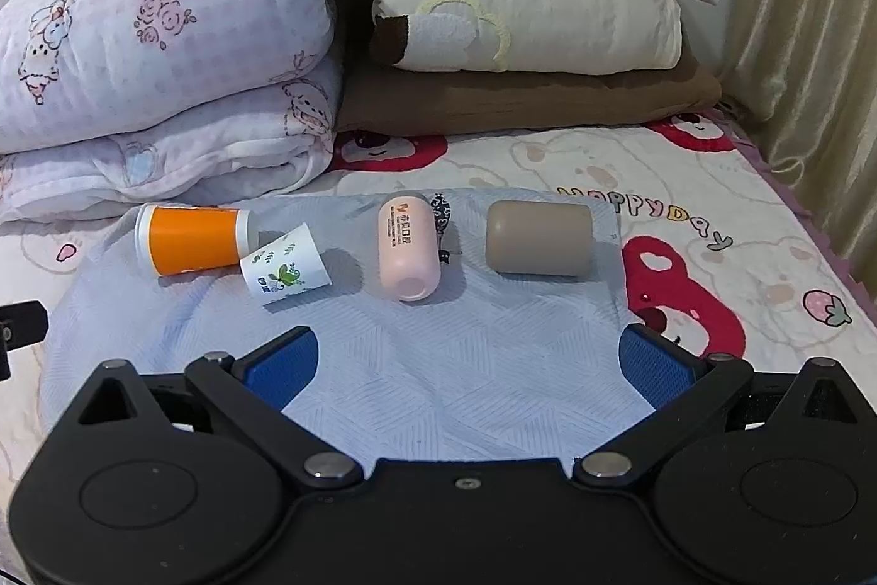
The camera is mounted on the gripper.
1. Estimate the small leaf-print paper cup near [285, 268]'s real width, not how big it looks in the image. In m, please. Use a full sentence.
Width-wise, the small leaf-print paper cup near [285, 268] comes in at 0.057 meters.
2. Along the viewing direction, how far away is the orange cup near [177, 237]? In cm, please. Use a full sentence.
From the lens, the orange cup near [177, 237] is about 43.8 centimeters away.
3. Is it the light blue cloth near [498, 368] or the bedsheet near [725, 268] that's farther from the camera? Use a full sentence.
Measured from the camera, the farther of the light blue cloth near [498, 368] and the bedsheet near [725, 268] is the bedsheet.
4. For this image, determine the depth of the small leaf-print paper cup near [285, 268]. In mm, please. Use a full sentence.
The small leaf-print paper cup near [285, 268] has a depth from the camera of 427 millimeters.
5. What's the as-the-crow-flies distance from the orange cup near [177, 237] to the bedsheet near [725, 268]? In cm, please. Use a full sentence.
The actual distance between the orange cup near [177, 237] and the bedsheet near [725, 268] is close to 65.6 centimeters.
